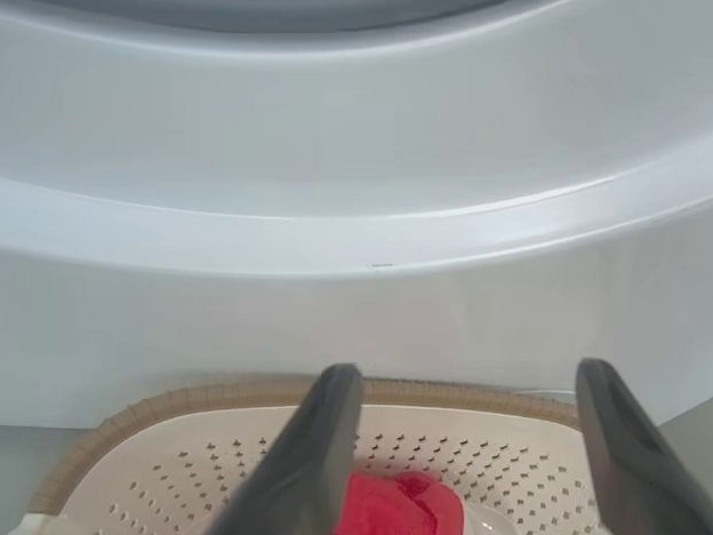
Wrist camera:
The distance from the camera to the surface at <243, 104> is 187 millimeters.
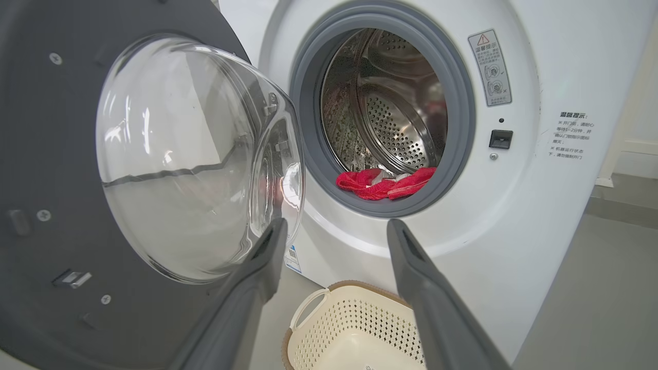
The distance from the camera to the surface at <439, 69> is 313 millimeters.
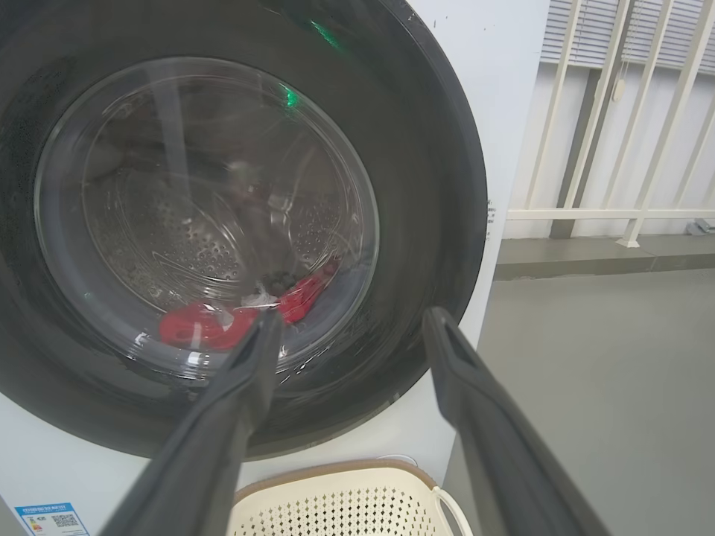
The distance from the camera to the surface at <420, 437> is 524 millimeters.
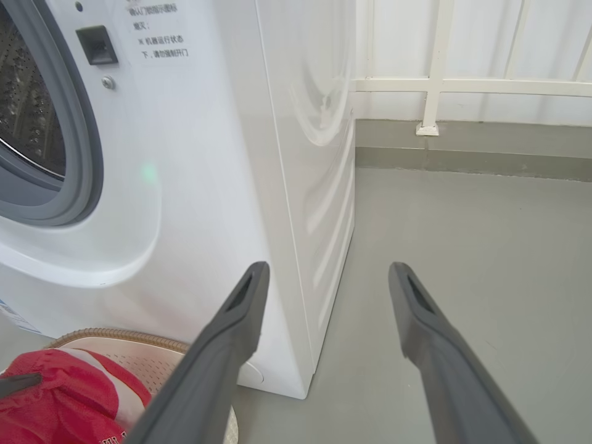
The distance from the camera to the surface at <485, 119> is 1109 millimeters.
